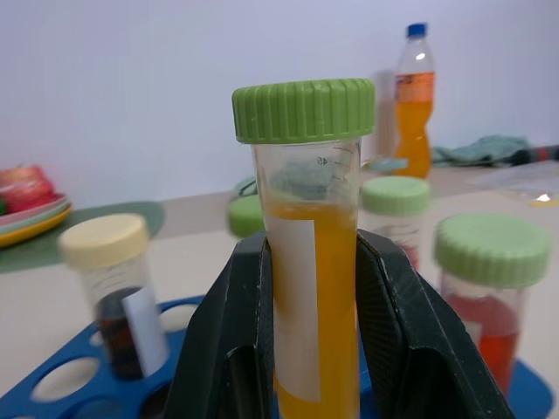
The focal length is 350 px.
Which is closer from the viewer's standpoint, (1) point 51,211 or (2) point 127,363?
(2) point 127,363

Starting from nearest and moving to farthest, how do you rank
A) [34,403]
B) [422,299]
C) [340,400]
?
1. [422,299]
2. [340,400]
3. [34,403]

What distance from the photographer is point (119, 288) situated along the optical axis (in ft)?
0.519

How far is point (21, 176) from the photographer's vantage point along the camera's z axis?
1.685ft

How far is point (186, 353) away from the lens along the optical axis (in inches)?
2.37

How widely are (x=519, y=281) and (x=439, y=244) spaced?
27mm

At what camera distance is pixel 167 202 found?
60.1cm

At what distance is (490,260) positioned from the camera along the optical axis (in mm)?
114

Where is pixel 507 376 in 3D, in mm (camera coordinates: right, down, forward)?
(90, 67, 138)

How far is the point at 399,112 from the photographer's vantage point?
1.906 feet

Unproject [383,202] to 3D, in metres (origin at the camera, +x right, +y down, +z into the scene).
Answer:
(0.053, -0.004, 0.179)

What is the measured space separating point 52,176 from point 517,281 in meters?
0.626

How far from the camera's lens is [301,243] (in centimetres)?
8.3

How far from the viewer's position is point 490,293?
0.120 m

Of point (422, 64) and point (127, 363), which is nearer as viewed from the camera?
point (127, 363)

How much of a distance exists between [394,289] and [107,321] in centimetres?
14.4

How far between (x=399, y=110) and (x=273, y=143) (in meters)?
0.562

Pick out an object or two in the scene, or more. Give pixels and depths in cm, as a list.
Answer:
- yellow tube (312, 262): 8.4 cm
